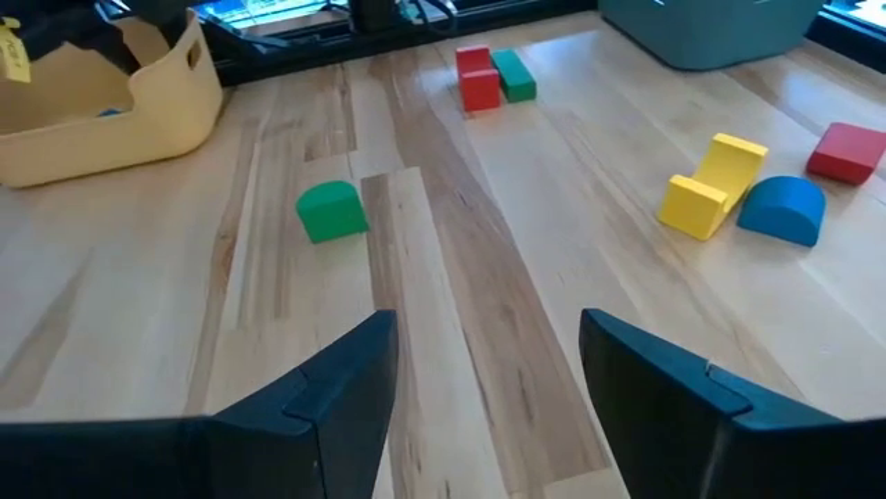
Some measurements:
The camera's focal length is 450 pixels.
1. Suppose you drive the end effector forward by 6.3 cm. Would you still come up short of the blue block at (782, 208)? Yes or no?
Yes
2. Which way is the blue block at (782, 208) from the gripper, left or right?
right
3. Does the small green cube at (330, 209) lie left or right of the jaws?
left
